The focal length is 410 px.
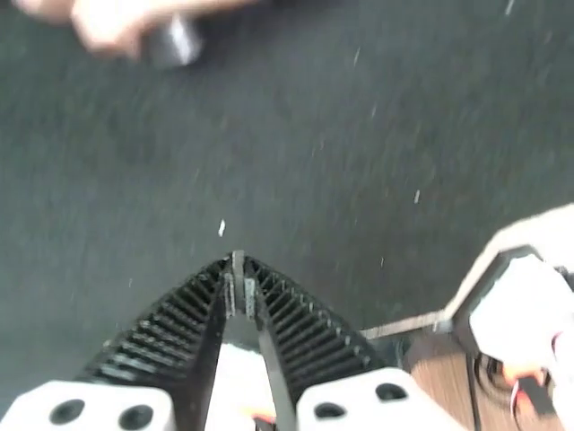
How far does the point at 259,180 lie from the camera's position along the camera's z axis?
15.3cm

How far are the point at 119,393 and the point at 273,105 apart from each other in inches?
3.70

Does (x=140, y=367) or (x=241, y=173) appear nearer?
(x=140, y=367)

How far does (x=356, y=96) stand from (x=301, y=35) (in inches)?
1.02

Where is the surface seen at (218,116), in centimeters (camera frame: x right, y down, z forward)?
(-2.0, -3.1, 13.8)

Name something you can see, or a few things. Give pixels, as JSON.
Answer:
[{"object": "blurred copper-coloured bolt", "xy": [108, 22]}]

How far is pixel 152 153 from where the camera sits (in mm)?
148

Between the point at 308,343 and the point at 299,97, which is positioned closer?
the point at 308,343

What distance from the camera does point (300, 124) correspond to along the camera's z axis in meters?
0.138

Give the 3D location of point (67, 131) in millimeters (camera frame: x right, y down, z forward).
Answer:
(-74, -27, 144)

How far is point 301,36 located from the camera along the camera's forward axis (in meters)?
0.120

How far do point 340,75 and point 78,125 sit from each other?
9.1 centimetres

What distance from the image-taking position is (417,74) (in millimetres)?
125

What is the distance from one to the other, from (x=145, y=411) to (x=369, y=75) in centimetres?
10.7

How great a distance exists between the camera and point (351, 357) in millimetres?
88

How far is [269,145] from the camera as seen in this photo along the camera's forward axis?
0.144 metres

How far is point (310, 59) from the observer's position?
0.124 metres
